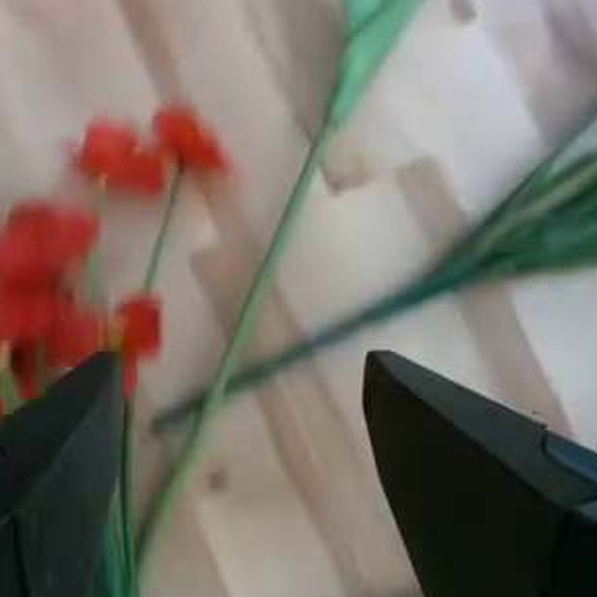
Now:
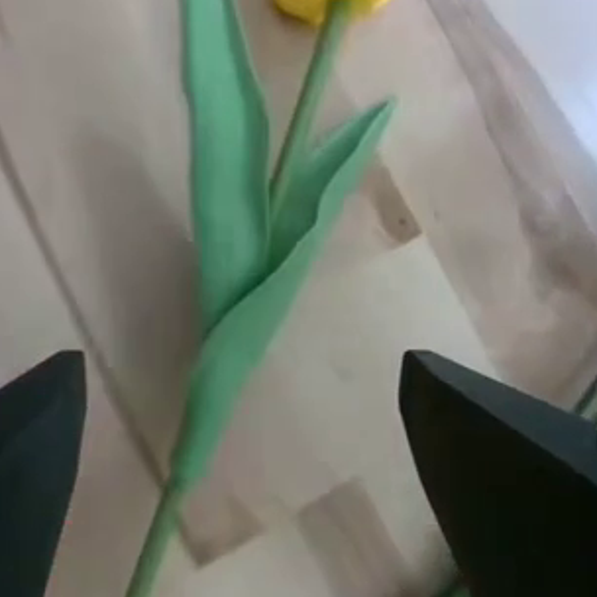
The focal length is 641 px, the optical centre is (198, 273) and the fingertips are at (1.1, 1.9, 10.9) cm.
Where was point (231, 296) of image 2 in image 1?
[363, 19]
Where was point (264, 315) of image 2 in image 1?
[381, 37]
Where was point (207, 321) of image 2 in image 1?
[349, 32]
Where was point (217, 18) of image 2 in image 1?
out of view
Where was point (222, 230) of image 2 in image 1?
out of view
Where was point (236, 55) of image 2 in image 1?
out of view
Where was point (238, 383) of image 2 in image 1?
[366, 75]
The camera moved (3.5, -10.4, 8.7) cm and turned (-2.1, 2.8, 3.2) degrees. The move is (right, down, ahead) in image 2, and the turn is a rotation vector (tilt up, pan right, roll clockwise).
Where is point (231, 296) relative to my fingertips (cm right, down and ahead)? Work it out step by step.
In image 1: (363, 19)
Lens distortion: small
Corrected for the turn = (363, 19) rotated by (2.1, -2.8, -3.2) degrees = (317, -14)
Disparity in y = -14 − 296 = -310 px
Pixels from centre = -14 − 273 = -287 px
Depth = (focal length × move down − pixels from centre × move ahead) ÷ disparity = (641 × (-10.4) − (-287) × 8.7) ÷ (-310) = (-6666.4 − (-2496.9)) ÷ (-310) = -4169.5 ÷ (-310) = 13.4 cm
Right of the camera = (x − centre x) × depth ÷ focal length = (231 − 198) × 13.4 ÷ 641 = 0.7 cm
Down from the camera = (y − centre y) × depth ÷ focal length = (296 − 273) × 13.4 ÷ 641 = 0.5 cm
Offset = (right, down, depth) − fingertips = (0.7, 0.5, 13.4) − (1.1, 1.9, 10.9) = (-0.4, -1.4, 2.5) cm
Between the fingers? no
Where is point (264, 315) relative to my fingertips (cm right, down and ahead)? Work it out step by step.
In image 1: (381, 37)
Lens distortion: small
Corrected for the turn = (381, 37) rotated by (2.1, -2.8, -3.2) degrees = (336, 4)
Disparity in y = 4 − 315 = -311 px
Pixels from centre = 4 − 273 = -269 px
Depth = (focal length × move down − pixels from centre × move ahead) ÷ disparity = (641 × (-10.4) − (-269) × 8.7) ÷ (-311) = (-6666.4 − (-2340.3)) ÷ (-311) = -4326.1 ÷ (-311) = 13.9 cm
Right of the camera = (x − centre x) × depth ÷ focal length = (264 − 198) × 13.9 ÷ 641 = 1.4 cm
Down from the camera = (y − centre y) × depth ÷ focal length = (315 − 273) × 13.9 ÷ 641 = 0.9 cm
Offset = (right, down, depth) − fingertips = (1.4, 0.9, 13.9) − (1.1, 1.9, 10.9) = (0.3, -1.0, 3.0) cm
Between the fingers? no
